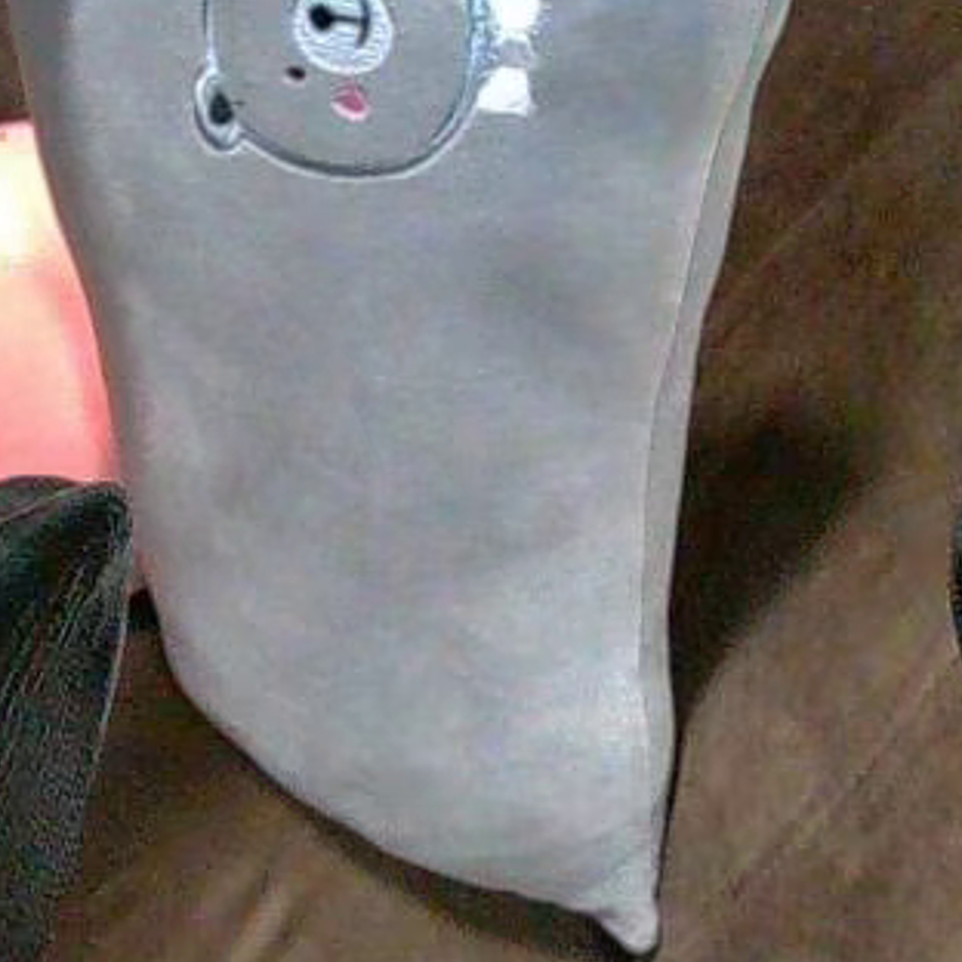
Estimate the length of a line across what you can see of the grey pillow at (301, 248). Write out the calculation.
Real size ≈ 19.1 cm
Edge pixels: (62, 211), (702, 312)
Apparent size = √((702 - 62)² + (312 - 211)²) = 648 px
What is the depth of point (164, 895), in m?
0.492
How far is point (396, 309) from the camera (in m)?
0.334
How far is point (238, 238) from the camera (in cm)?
34.3
